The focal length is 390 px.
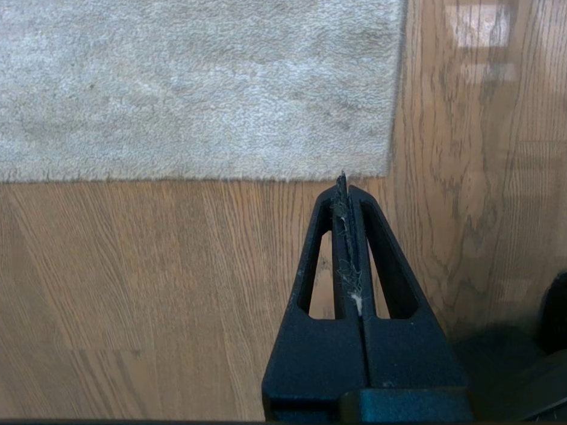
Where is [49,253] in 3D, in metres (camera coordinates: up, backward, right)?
(-0.058, -0.572, -0.331)

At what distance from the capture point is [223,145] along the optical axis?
18.29 inches

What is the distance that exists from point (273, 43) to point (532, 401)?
42.9 cm

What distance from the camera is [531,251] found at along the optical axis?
1.631ft

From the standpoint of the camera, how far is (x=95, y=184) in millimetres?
516

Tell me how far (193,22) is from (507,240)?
46.4cm

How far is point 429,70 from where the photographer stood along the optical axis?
0.423m

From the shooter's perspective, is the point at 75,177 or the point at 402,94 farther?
the point at 75,177

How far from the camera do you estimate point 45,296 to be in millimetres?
607

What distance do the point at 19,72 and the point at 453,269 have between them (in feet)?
1.924

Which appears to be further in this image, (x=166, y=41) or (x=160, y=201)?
(x=160, y=201)

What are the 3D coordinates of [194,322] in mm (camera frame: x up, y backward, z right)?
(-169, -596, -133)

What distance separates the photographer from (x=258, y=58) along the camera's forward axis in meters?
0.425

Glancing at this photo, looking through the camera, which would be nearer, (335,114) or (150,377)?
(335,114)

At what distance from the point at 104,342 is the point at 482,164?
61.7 cm

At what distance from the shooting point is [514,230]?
487 mm

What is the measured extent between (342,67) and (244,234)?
9.62 inches

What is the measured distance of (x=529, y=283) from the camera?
516 mm

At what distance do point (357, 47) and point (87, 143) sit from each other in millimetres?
335

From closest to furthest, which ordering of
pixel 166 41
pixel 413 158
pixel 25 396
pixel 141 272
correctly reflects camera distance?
pixel 166 41
pixel 413 158
pixel 141 272
pixel 25 396

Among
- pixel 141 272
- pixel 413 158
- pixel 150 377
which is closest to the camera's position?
pixel 413 158

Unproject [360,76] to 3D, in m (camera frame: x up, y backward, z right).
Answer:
(0.147, -0.417, 0.083)

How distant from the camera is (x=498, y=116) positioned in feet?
1.421
